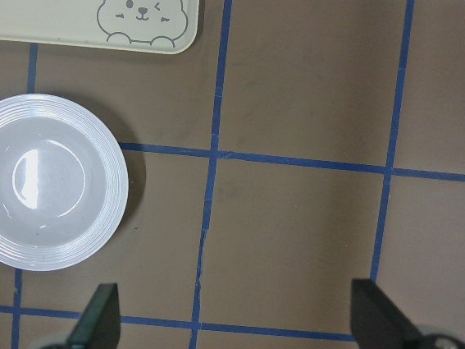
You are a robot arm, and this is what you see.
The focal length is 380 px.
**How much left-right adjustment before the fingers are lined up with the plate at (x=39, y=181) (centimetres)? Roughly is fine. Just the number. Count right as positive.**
-23

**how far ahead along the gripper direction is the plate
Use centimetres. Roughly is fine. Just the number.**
34

